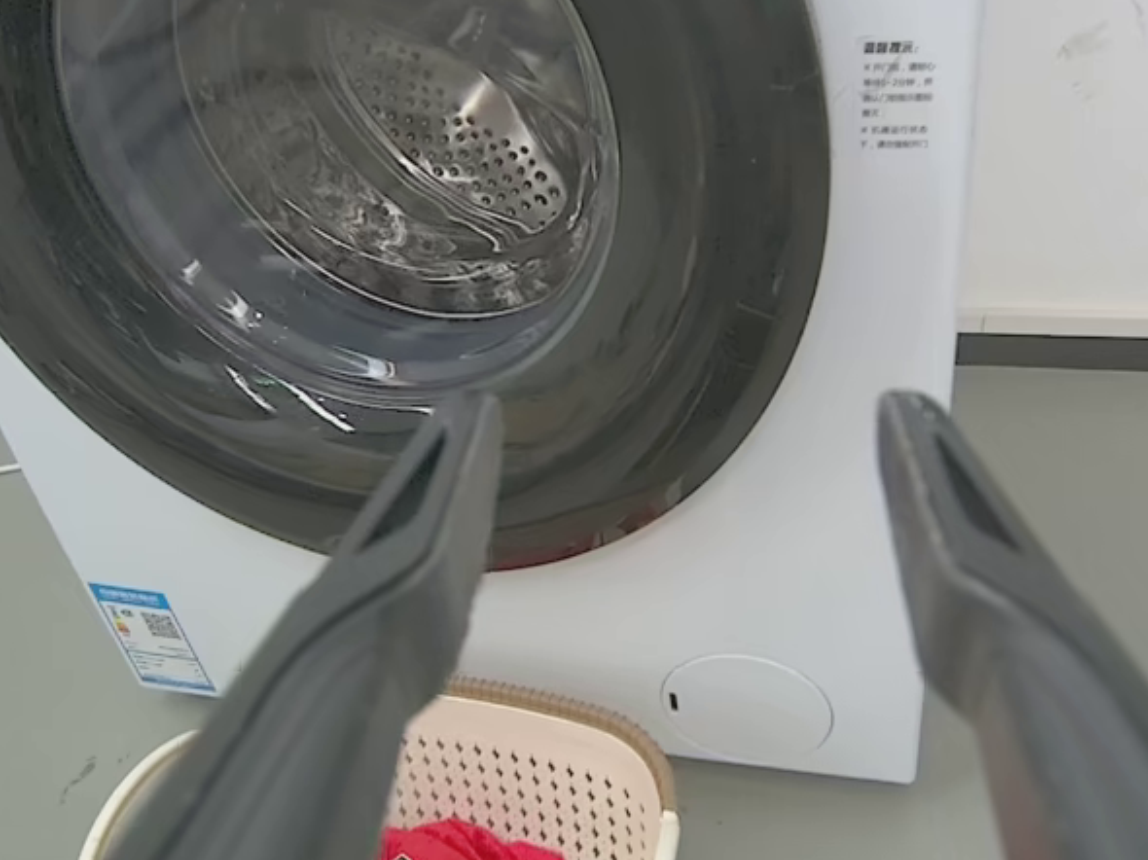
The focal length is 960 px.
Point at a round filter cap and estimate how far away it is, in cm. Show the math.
Pixel: (748, 701)
Opposite edges: (666, 700), (832, 719)
Span in the image = sqrt((832 - 666)**2 + (719 - 700)**2) = 167 px
Real span ~ 11.1 cm
Depth = focal length * real span / span in the image = 960 * 11.1 / 167 = 63.8 cm
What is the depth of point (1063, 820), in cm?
6.6
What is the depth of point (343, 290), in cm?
59.0
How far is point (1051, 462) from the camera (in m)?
0.971
